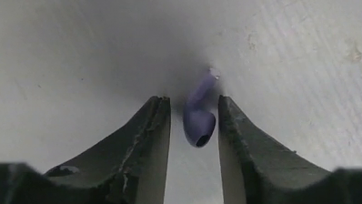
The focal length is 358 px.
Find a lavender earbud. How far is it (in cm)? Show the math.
Position in the image: (200, 114)
Edge pixels: (197, 147), (201, 80)
Apparent span = √((201 - 197)² + (147 - 80)²) = 67 px
Actual span ≈ 2.9 cm
Depth = focal length · actual span / apparent span = 358 · 2.9 / 67 = 15.5 cm
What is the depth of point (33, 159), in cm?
16.6
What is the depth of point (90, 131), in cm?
15.9
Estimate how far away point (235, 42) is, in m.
0.142
